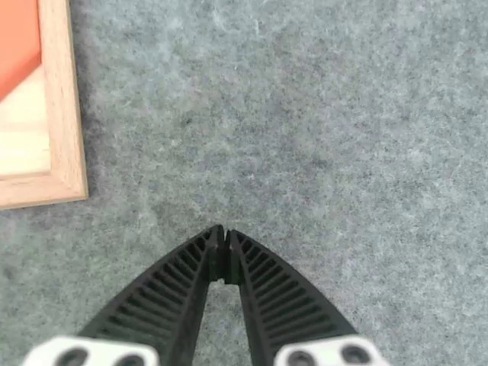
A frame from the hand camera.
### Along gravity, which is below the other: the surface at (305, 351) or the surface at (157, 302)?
surface at (157, 302)

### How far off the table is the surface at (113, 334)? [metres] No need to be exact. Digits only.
0.06

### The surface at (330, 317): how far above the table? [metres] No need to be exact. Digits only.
0.06

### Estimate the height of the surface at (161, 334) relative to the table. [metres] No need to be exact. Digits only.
0.06

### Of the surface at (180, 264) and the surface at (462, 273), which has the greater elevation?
surface at (180, 264)

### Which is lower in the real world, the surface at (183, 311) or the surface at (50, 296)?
surface at (50, 296)

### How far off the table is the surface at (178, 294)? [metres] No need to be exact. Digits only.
0.05

